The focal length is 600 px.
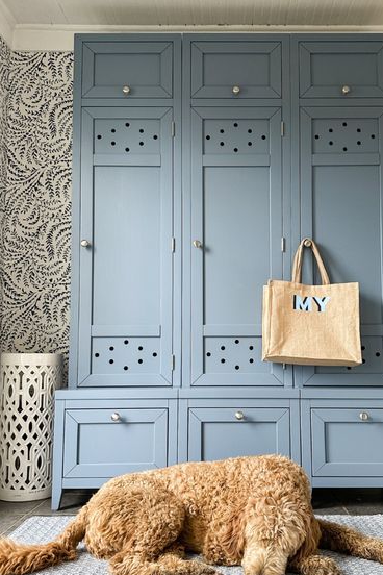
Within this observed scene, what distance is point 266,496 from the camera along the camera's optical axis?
5.26 feet

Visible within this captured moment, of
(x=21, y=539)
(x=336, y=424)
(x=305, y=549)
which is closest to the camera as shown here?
(x=305, y=549)

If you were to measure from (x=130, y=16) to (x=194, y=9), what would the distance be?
13.1 inches

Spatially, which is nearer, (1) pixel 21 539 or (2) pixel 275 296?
(1) pixel 21 539

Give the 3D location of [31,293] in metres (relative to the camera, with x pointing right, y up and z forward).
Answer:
(-0.83, -0.03, 3.11)

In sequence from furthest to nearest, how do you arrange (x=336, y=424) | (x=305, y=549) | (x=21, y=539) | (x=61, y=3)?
(x=61, y=3), (x=336, y=424), (x=21, y=539), (x=305, y=549)

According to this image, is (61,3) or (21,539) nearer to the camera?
(21,539)

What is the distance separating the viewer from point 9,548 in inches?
62.9

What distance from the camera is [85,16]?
3111mm

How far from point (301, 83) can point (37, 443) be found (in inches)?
78.7

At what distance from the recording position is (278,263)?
2.66 m

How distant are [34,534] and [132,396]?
66 cm

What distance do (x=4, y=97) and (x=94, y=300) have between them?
1.26 meters

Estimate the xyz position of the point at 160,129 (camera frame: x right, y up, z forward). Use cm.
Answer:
(-14, 72, 273)

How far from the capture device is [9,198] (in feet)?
10.3

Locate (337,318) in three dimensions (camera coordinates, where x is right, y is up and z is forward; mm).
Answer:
(620, -130, 2536)

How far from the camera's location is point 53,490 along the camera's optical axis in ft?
8.12

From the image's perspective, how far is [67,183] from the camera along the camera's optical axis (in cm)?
316

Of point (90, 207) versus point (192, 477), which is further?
point (90, 207)

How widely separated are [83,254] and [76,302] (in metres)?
0.22

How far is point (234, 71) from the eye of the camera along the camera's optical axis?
2.74m

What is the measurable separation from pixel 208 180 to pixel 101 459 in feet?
4.26

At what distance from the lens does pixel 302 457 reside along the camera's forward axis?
249cm
